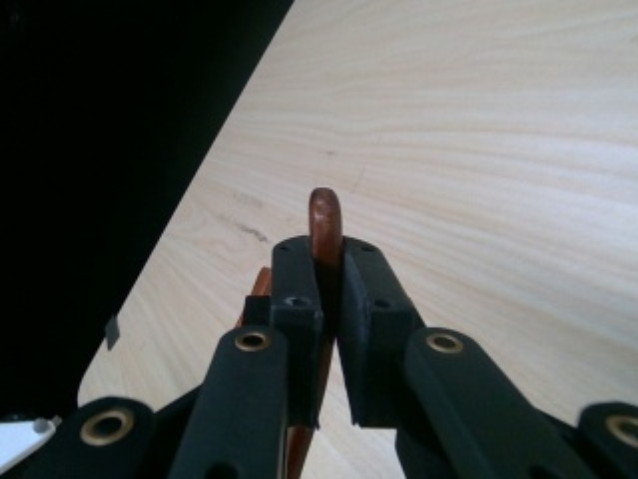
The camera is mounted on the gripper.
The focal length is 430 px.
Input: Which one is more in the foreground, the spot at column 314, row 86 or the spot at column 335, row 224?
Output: spot at column 335, row 224
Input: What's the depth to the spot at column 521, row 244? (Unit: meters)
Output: 0.200
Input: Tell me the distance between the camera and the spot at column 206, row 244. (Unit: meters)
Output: 0.408
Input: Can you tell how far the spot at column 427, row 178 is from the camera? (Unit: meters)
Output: 0.253
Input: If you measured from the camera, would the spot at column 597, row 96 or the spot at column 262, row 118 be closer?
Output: spot at column 597, row 96
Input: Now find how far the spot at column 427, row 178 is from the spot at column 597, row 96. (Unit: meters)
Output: 0.084
